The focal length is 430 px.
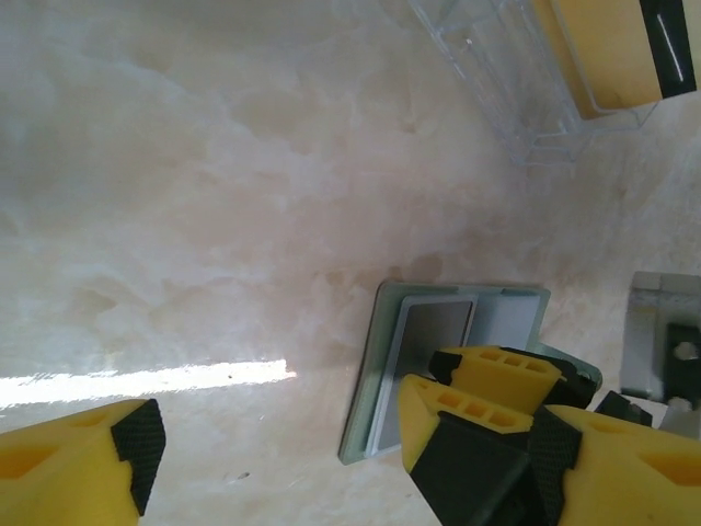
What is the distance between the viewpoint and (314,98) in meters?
0.166

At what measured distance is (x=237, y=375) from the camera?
18.3 cm

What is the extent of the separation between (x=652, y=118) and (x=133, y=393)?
394mm

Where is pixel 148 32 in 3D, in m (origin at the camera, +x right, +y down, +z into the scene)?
(-0.059, -0.071, 0.129)

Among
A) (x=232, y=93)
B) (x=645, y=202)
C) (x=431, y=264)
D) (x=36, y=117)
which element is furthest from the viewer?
(x=645, y=202)

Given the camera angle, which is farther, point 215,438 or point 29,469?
point 215,438

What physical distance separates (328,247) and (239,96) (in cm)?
7.1

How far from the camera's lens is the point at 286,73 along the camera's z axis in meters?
0.157

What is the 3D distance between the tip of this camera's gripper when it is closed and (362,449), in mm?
166

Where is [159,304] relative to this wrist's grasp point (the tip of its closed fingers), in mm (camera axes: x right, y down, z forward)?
(-67, -21, 62)

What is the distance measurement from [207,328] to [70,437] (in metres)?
0.097

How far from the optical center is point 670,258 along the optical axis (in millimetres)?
439

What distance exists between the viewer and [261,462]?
205 mm

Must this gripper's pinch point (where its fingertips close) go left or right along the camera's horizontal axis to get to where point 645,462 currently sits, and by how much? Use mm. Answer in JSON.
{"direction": "right", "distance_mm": 48}

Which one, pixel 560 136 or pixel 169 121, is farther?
pixel 560 136

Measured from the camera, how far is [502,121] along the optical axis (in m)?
0.231

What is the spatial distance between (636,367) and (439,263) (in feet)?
0.348

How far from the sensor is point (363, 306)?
0.213 meters

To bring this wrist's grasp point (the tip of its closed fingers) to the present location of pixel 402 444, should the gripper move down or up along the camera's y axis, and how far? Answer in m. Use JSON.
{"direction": "down", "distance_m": 0.046}

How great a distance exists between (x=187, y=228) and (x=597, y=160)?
11.11 inches

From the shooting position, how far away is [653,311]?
14.7 centimetres

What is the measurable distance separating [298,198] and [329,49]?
0.058 meters

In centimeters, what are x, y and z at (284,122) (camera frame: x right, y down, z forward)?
(-2.2, -5.4, 16.2)

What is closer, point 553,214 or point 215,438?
point 215,438

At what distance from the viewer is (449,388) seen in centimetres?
19.4

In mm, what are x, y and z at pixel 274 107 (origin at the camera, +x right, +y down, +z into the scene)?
(-25, -58, 158)

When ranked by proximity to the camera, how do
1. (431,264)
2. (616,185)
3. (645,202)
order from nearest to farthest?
(431,264) < (616,185) < (645,202)
